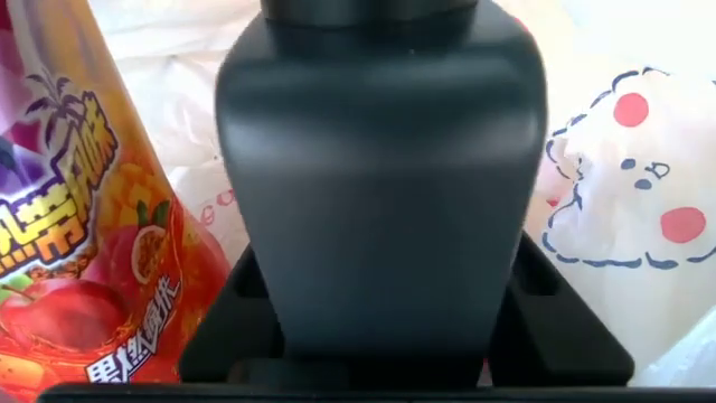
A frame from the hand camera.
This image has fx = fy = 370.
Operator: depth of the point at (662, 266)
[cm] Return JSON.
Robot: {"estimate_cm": 11.1}
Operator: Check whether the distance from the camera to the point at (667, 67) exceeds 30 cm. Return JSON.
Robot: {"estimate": false}
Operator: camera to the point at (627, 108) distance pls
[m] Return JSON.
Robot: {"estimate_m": 0.127}
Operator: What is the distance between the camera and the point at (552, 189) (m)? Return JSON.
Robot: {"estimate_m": 0.150}
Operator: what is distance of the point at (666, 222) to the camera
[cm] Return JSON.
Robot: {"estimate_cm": 11.5}
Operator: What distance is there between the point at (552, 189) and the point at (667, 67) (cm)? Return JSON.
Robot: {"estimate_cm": 5.5}
